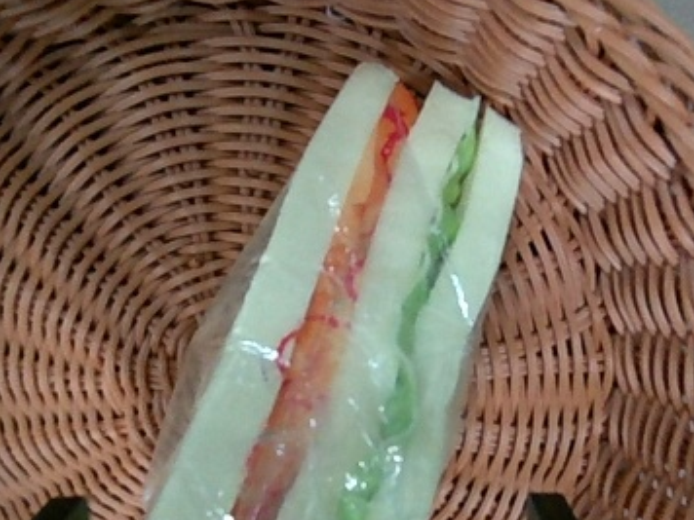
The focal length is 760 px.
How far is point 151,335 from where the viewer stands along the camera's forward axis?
0.770ft

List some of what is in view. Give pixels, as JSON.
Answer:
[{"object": "clear-wrapped triangular white-bread sandwich", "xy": [334, 413]}]

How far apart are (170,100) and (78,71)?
0.03m

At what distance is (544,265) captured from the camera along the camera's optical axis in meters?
0.21

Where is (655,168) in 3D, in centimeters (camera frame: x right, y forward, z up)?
(7.2, 17.1, 2.1)

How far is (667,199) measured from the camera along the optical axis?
172mm

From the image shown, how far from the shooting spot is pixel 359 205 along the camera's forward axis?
16.3 cm

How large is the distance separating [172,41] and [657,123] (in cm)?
13.0

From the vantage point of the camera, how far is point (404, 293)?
157 mm

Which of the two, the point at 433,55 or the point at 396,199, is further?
the point at 433,55

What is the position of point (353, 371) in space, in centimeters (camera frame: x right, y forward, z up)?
(0.1, 14.6, -2.1)

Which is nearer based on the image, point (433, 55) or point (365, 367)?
point (365, 367)

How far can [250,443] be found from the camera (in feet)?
0.44

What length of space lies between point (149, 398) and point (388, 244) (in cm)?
11.4

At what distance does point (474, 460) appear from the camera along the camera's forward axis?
0.23 m

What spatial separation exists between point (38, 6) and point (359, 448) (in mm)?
145

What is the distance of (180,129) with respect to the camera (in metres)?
0.22
